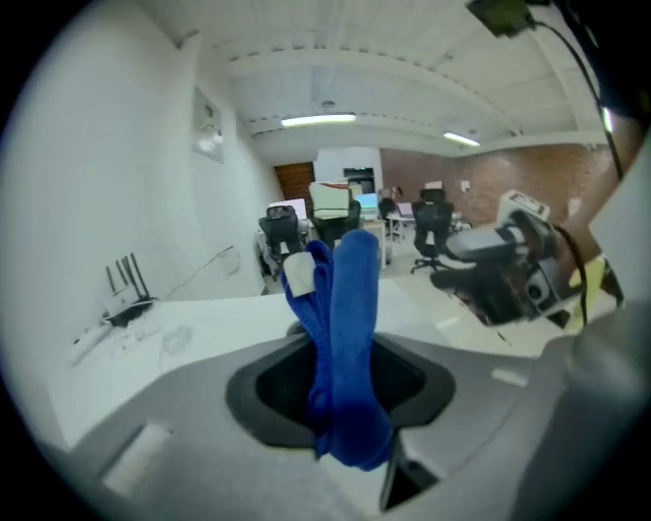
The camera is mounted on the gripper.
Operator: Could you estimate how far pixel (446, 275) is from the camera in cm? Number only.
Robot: 16.7
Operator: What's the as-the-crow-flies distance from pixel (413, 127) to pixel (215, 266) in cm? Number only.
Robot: 443.2
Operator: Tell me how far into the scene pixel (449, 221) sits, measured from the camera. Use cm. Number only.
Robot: 145.5
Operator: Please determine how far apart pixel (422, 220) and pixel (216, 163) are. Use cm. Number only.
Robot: 220.7
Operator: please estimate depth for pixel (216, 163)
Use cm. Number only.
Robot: 100.7
